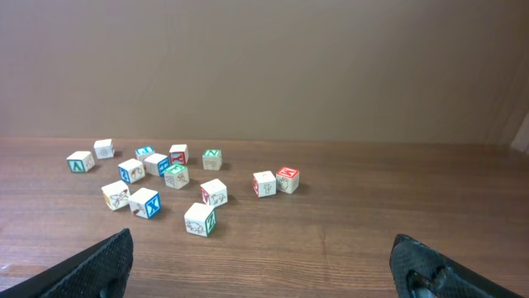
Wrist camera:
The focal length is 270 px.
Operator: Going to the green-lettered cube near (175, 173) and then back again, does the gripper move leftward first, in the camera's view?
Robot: yes
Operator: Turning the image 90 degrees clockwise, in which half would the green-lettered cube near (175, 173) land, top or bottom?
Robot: top
